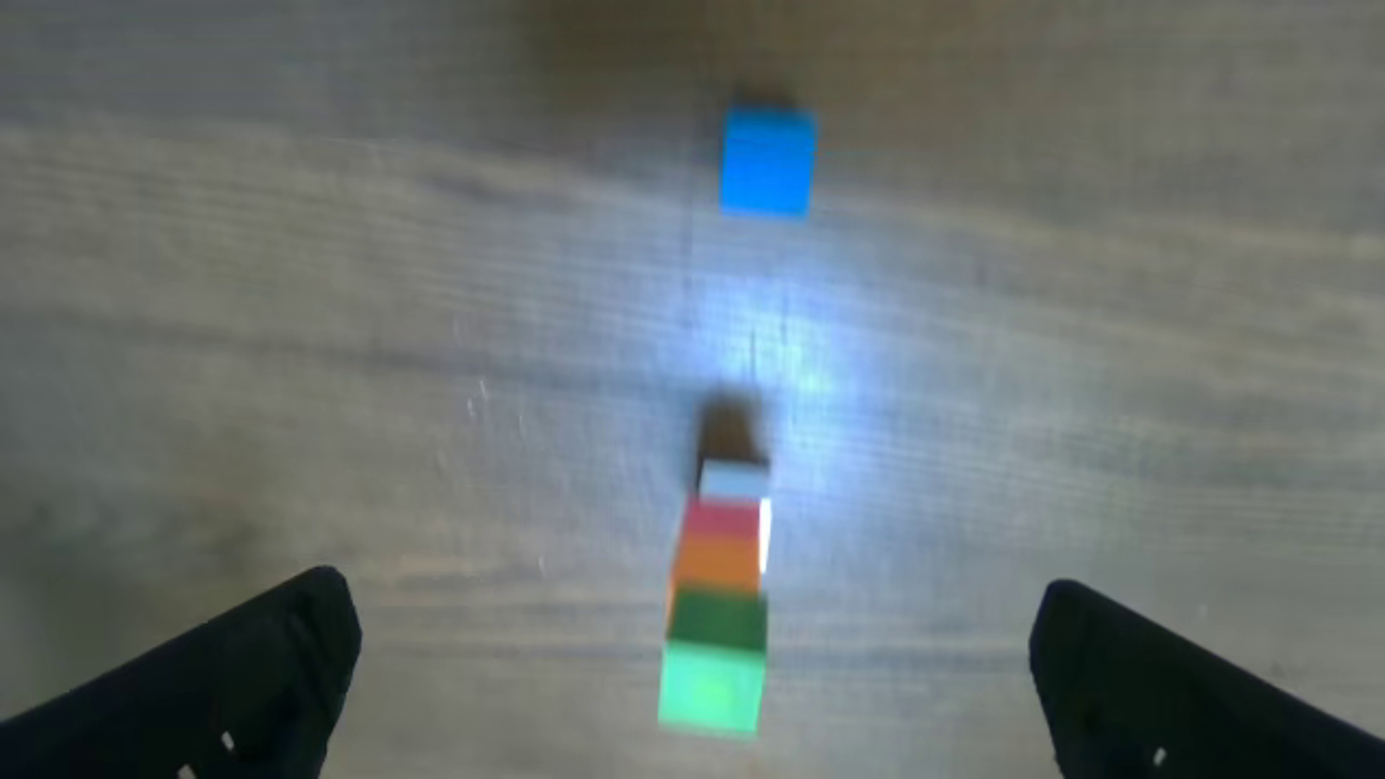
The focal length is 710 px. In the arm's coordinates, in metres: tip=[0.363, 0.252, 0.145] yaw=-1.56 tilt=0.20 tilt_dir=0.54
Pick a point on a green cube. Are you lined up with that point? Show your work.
Green cube: pixel (715, 674)
Spot straight below the gripper: (744, 341)
Gap right in the picture ≈ -0.001 m
Gap up in the picture ≈ -0.066 m
Picture right, in the arm's axes = (cos(yaw), sin(yaw)) = (cos(-1.56), sin(-1.56)) = (0.011, -1.000)
Picture up, in the arm's axes = (-sin(yaw), cos(yaw)) = (1.000, 0.011)
Move = gap right × picture right + gap up × picture up = -0.001 × (0.011, -1.000) + (-0.066) × (1.000, 0.011) = (-0.066, 0.000) m
Target = tip + move = (0.363, 0.252) + (-0.066, 0.000) = (0.297, 0.252) m
Length of the move = √((-0.066)² + 0.000²) = 0.066 m
Lined up (within 0.02 m)? 0.066 ≥ 0.02, so no
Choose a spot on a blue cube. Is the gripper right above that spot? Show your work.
Blue cube: pixel (771, 133)
Spot straight below the gripper: (744, 341)
Gap right in the picture ≈ 0.006 m
Gap up in the picture ≈ 0.068 m
Picture right, in the arm's axes = (cos(yaw), sin(yaw)) = (cos(-1.56), sin(-1.56)) = (0.011, -1.000)
Picture up, in the arm's axes = (-sin(yaw), cos(yaw)) = (1.000, 0.011)
Move = gap right × picture right + gap up × picture up = 0.006 × (0.011, -1.000) + 0.068 × (1.000, 0.011) = (0.068, -0.005) m
Target = tip + move = (0.363, 0.252) + (0.068, -0.005) = (0.431, 0.247) m
Length of the move = √(0.068² + (-0.005)²) = 0.068 m
Lined up (within 0.02 m)? 0.068 ≥ 0.02, so no
